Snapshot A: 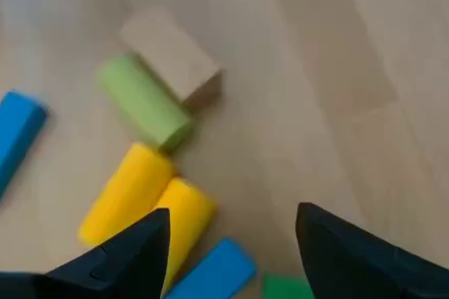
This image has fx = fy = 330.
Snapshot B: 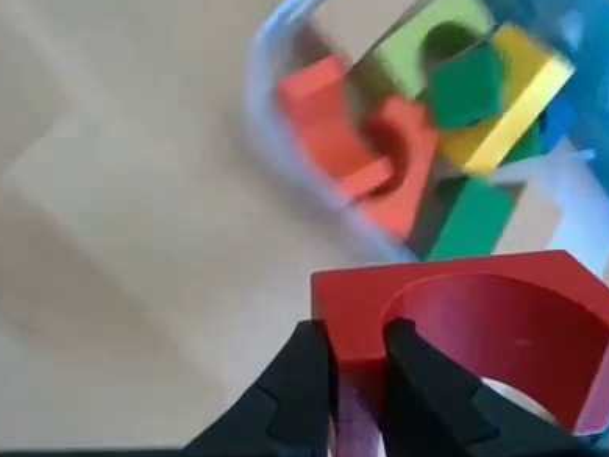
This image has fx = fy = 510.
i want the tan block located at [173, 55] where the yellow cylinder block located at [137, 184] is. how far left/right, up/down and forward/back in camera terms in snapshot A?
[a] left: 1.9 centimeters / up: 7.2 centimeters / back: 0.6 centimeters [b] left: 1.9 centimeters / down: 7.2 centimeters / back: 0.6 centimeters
b
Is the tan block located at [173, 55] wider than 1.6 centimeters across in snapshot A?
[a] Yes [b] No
a
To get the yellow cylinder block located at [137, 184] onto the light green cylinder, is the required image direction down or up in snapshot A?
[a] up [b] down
a
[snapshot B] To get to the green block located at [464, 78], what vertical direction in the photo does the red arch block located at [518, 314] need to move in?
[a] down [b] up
b
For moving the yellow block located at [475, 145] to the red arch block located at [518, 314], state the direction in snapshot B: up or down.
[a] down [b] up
a
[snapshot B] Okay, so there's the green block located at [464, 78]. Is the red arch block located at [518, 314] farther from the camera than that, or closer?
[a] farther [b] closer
b
